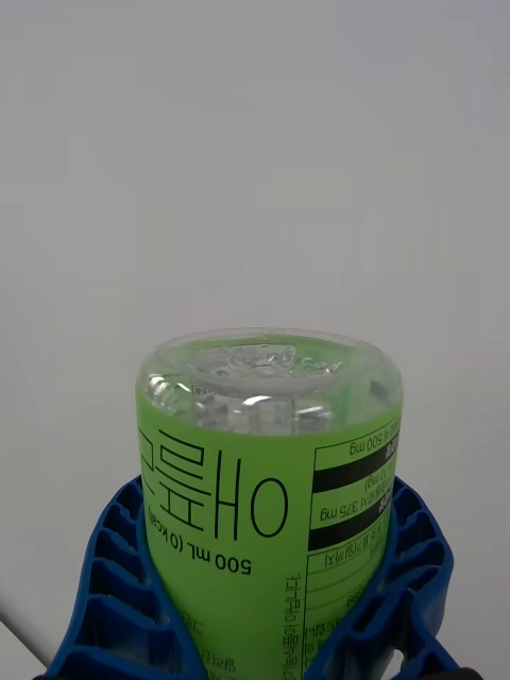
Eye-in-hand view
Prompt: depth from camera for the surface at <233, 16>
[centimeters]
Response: 25.5 cm.

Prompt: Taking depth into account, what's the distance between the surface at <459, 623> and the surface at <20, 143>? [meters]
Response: 0.423 m.

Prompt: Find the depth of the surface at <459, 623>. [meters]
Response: 0.230 m.

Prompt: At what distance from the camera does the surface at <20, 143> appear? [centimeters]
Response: 30.4 cm.

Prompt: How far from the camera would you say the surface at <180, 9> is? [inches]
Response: 10.4 in.

